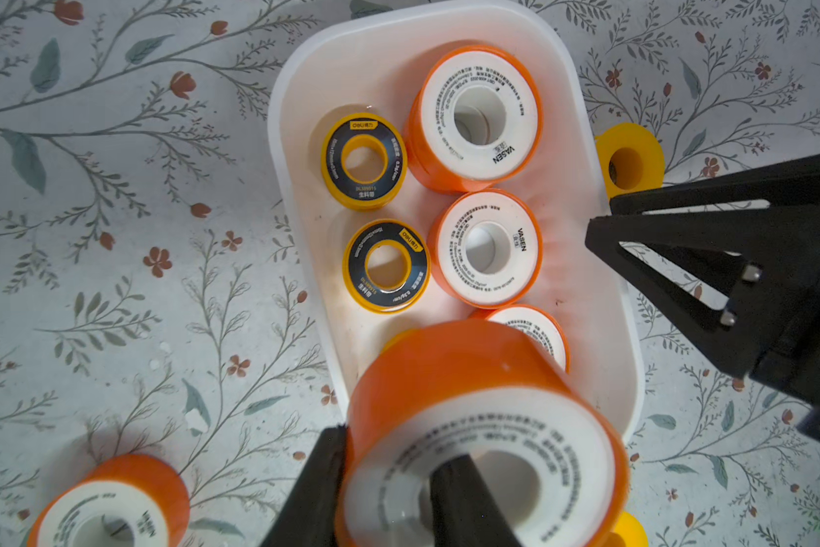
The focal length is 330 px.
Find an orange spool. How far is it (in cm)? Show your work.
Pixel: (467, 153)
Endpoints: (416, 98), (535, 148)
Apparent size = sqrt((535 - 416)^2 + (148 - 98)^2) = 129 px
Physical size ≈ 7.2 cm
Depth = focal length * physical size / apparent size = 330 * 7.2 / 129 = 18.4 cm
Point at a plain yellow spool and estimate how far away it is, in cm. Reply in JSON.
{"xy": [628, 145], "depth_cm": 23.3}
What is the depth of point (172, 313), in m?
0.212
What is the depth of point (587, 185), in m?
0.188
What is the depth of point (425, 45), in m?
0.192
